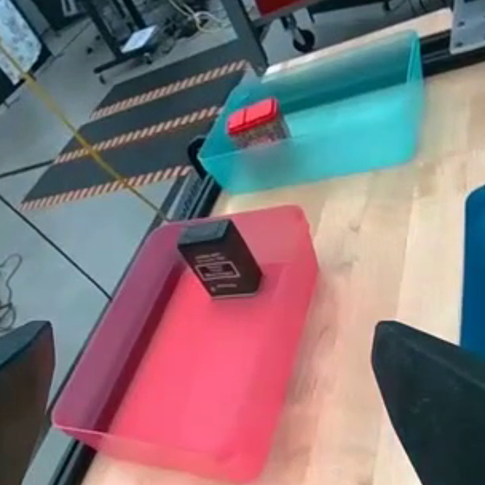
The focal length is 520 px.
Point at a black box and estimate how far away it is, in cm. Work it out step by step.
Pixel: (212, 244)
Opposite edges: (197, 274), (246, 244)
Size in the image = sqrt((246 - 197)^2 + (274 - 244)^2) = 57 px
Physical size: about 6.0 cm
Distance from the camera = focal length * physical size / size in the image = 520 * 6.0 / 57 = 54.7 cm
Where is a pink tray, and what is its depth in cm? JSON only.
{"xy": [173, 396], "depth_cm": 49.0}
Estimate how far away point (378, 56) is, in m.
0.673
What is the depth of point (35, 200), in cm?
356.3
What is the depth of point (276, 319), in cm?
42.4
